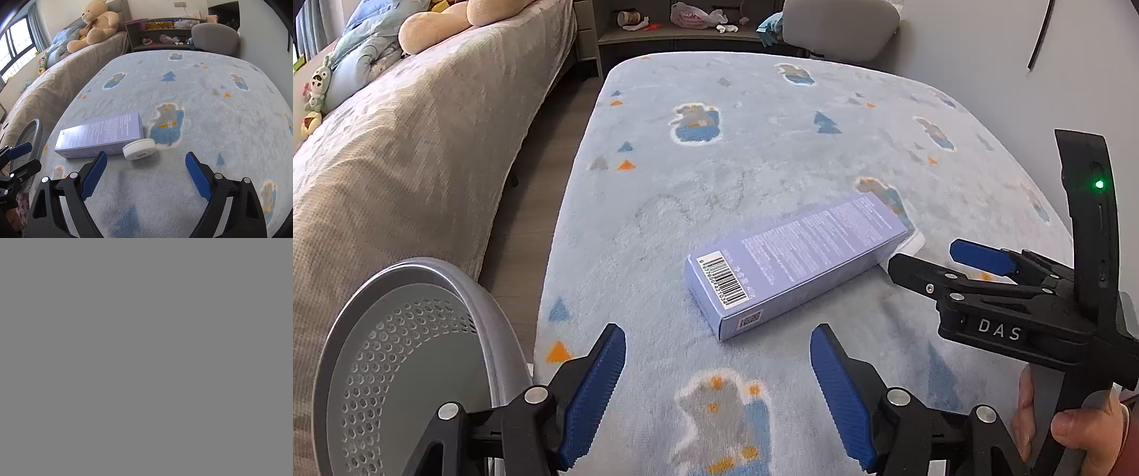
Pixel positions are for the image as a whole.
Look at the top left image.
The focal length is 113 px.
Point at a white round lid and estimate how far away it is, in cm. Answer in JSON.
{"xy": [139, 151], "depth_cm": 11.4}
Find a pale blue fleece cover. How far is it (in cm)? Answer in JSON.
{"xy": [211, 109], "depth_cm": 17.2}
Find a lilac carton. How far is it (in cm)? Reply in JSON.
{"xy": [102, 135], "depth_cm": 13.7}
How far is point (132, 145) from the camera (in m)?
0.116
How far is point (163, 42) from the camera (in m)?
0.985
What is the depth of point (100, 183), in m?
0.128
